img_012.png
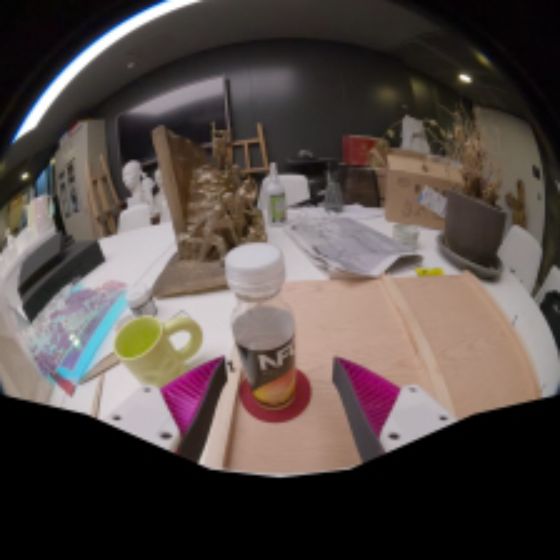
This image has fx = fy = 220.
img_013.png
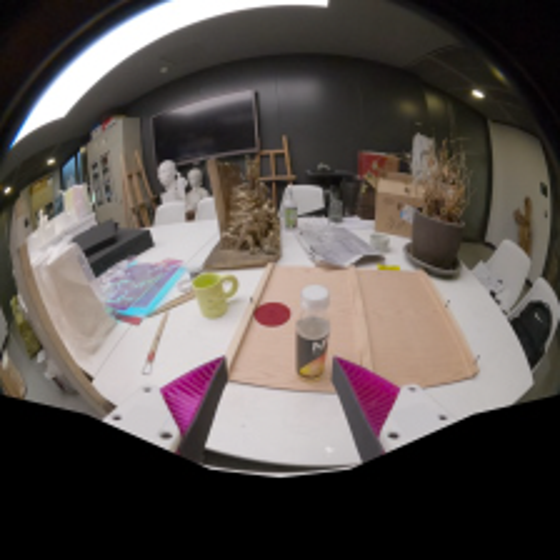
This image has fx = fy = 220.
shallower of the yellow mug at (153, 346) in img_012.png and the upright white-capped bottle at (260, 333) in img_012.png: The upright white-capped bottle.
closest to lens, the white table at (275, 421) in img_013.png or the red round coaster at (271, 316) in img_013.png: The white table.
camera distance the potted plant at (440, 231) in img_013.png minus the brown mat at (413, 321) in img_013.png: 4 inches.
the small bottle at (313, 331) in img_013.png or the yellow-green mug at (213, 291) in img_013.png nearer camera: The small bottle.
